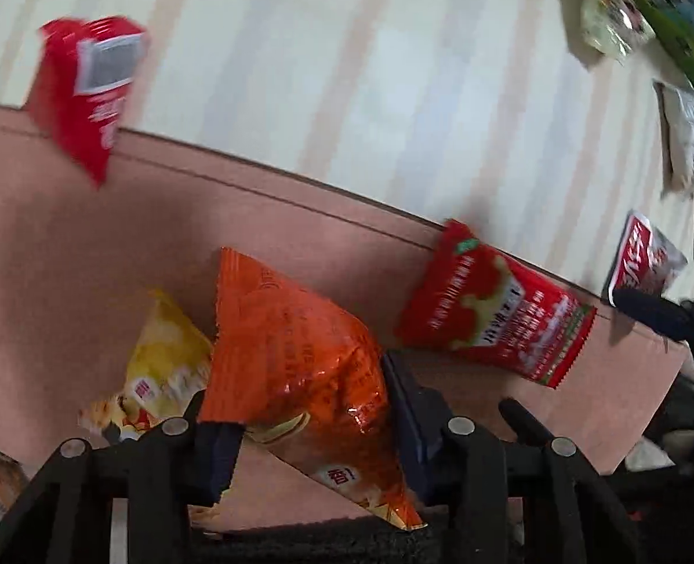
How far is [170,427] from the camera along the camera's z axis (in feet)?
0.247

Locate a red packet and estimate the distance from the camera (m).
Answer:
(90, 91), 0.094 m

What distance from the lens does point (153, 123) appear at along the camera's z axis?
0.414ft

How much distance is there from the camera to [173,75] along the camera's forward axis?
4.76 inches

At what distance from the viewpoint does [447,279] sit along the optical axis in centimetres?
18.0

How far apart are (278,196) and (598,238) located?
203mm

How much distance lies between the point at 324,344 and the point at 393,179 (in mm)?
93

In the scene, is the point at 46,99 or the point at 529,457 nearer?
the point at 529,457

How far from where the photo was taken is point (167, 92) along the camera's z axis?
123 millimetres

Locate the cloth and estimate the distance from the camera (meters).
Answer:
(313, 45), 0.129 meters

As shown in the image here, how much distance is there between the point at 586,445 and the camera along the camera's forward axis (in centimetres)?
31.1

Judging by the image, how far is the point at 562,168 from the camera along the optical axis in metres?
0.172

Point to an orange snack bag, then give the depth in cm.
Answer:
(301, 371), 8.4 cm

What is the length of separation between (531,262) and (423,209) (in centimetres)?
7.9

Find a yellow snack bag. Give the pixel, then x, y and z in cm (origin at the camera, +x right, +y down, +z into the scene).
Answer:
[160, 371], at (-8.4, 4.2, 14.5)

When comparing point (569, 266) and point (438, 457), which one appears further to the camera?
point (569, 266)

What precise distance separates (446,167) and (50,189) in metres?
0.191

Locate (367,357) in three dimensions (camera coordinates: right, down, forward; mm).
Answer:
(6, 21, 99)

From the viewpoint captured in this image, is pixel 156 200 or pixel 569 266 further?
pixel 569 266

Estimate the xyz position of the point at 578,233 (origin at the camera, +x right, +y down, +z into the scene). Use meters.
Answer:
(0.146, -0.028, 0.189)

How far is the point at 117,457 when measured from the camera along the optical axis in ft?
0.215
